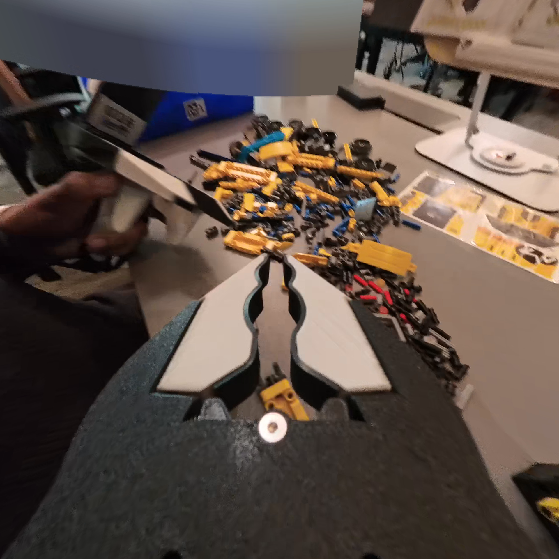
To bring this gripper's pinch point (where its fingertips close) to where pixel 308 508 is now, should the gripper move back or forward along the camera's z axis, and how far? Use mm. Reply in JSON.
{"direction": "back", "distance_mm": 111}

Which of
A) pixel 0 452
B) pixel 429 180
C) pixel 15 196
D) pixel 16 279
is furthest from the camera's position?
pixel 15 196

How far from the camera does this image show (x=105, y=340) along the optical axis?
24.9 centimetres

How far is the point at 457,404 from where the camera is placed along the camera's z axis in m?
0.175

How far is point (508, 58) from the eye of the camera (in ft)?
0.870

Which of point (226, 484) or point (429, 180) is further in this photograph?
point (429, 180)

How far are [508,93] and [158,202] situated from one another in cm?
319.4

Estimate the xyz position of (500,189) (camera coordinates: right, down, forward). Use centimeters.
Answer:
(32.1, -13.2, 34.1)

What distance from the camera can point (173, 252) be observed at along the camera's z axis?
0.894 feet

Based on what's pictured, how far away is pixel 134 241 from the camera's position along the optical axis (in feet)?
0.811

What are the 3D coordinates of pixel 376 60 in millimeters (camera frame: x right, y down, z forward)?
(848, -1906, 2043)

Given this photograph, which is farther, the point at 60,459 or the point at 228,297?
the point at 60,459

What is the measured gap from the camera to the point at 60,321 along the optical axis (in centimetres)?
22.7

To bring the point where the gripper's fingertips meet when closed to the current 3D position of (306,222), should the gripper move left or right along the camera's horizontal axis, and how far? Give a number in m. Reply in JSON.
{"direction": "right", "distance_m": 0.034}

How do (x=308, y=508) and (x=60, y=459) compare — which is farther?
(x=60, y=459)

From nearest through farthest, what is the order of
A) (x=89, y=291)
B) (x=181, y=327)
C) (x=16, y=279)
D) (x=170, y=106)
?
(x=181, y=327)
(x=16, y=279)
(x=170, y=106)
(x=89, y=291)

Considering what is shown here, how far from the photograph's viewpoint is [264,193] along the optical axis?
1.076ft

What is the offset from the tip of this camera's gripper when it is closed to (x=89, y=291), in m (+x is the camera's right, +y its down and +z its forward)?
(-0.931, 0.071, 0.995)

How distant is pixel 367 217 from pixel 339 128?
0.299 meters

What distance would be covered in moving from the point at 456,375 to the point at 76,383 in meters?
0.305

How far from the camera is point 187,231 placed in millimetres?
221

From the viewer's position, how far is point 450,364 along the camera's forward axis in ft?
0.639

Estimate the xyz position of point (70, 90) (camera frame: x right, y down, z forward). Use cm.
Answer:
(-103.6, -93.4, 116.2)

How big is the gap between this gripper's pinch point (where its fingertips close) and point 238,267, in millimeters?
116

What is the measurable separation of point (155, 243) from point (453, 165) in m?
0.465

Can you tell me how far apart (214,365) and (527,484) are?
0.210 meters

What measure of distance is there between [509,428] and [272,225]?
0.907 ft
